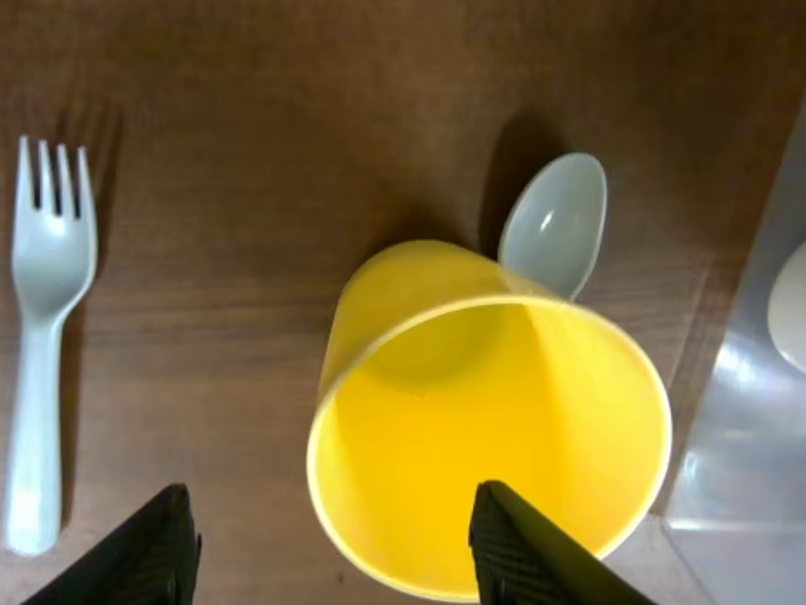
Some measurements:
Tell me whether the pale grey fork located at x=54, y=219 sits left of the fingers. Answer in JSON.
Answer: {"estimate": true}
gripper to the yellow cup: go left or go right? Answer in JSON.
Answer: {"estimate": "right"}
How far do you have to raise or lower the gripper, in its own frame, to point straight at the pale grey fork? Use centimetres. Answer in JSON. Use signs: + is down.
Answer: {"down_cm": -2}
What is the depth gap between the gripper fingertips and the yellow cup, along the approach direction only? Use centimetres. Answer in JSON.
Answer: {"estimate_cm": 8}
